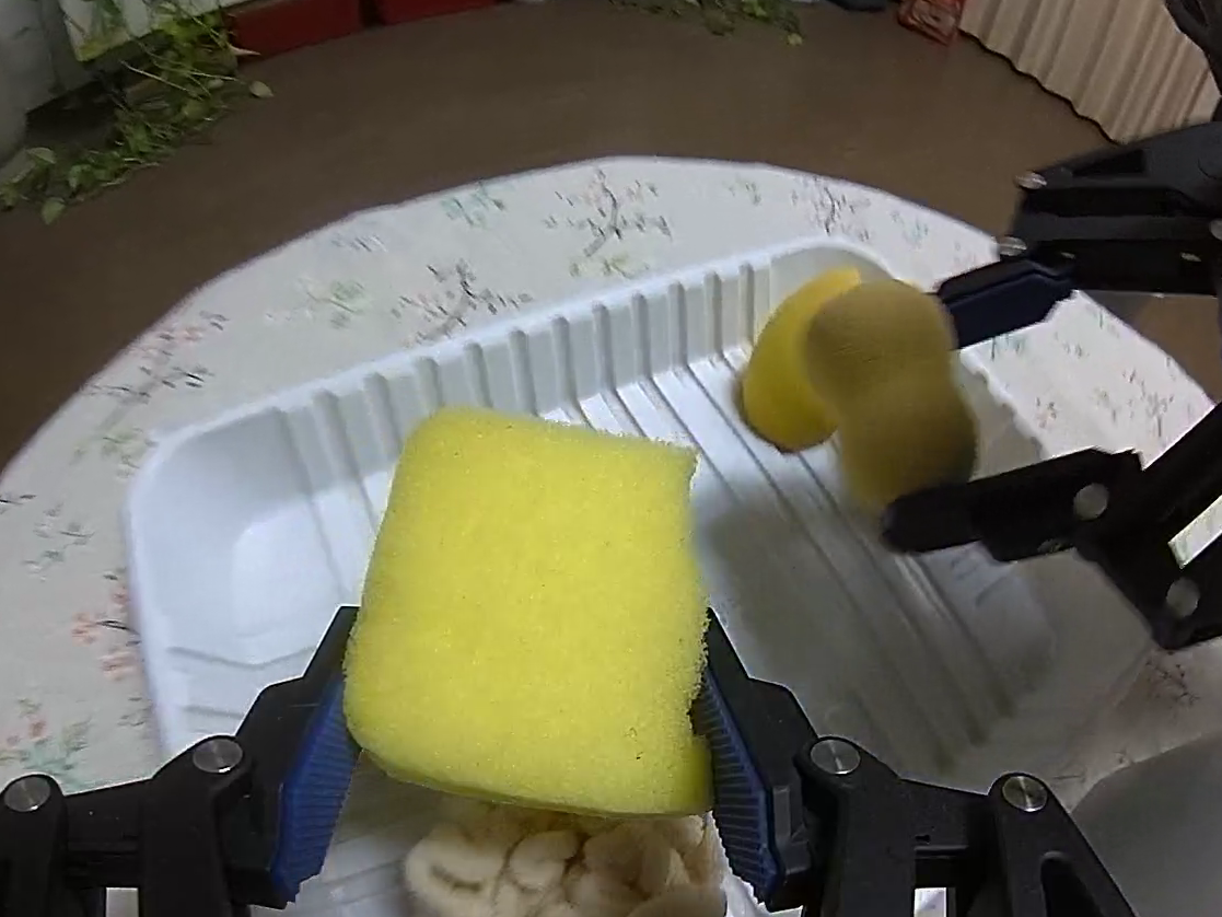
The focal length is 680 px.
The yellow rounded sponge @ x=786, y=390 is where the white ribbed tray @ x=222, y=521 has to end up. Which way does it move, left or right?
right
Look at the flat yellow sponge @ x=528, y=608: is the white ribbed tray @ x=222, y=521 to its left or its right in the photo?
left
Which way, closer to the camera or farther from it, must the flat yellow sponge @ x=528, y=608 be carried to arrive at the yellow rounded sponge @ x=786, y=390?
farther
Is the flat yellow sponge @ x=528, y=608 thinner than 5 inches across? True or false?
true
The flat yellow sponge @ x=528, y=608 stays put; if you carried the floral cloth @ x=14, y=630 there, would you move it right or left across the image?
right
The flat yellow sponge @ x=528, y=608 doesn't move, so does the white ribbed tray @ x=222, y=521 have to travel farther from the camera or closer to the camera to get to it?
closer
